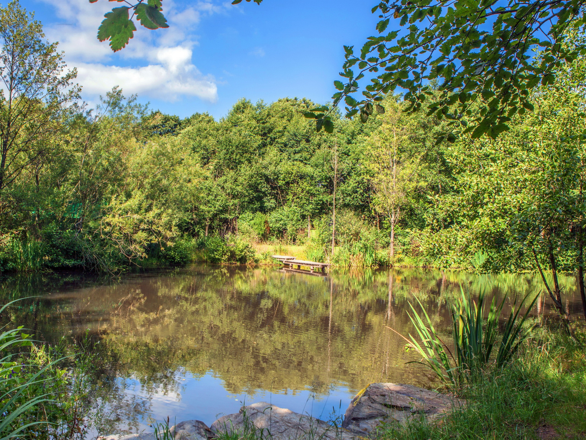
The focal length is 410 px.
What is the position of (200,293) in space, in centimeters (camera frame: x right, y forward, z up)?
(-281, 1227, -223)

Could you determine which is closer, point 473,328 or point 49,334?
point 473,328

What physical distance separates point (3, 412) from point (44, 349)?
11.7ft

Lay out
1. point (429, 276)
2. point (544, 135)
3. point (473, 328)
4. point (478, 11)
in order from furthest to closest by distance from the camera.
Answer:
point (429, 276) > point (544, 135) > point (473, 328) > point (478, 11)

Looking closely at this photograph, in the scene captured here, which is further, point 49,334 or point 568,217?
point 49,334

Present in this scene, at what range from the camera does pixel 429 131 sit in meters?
25.3

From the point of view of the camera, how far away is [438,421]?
11.7 feet

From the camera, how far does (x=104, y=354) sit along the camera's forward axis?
617 cm

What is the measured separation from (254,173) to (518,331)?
23.5 metres

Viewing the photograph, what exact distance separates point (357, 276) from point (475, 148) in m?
7.82

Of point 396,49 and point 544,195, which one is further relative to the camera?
point 544,195

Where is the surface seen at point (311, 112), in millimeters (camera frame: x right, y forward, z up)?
(125, 2872, 743)

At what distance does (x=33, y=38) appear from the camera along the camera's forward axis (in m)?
13.2

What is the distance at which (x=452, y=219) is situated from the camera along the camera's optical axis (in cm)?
1488

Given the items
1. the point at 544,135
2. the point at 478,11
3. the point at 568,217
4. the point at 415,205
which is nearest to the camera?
the point at 478,11

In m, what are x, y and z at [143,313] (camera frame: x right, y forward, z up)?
(-3.49, 9.28, -2.16)

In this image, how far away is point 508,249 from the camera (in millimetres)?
7254

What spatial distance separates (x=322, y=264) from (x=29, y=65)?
46.4 feet

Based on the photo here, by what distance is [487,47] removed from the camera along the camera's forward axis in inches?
121

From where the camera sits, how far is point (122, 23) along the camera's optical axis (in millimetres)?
1447

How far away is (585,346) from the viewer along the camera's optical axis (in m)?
5.41

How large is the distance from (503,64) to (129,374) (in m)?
5.53

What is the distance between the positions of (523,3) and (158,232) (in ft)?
50.1
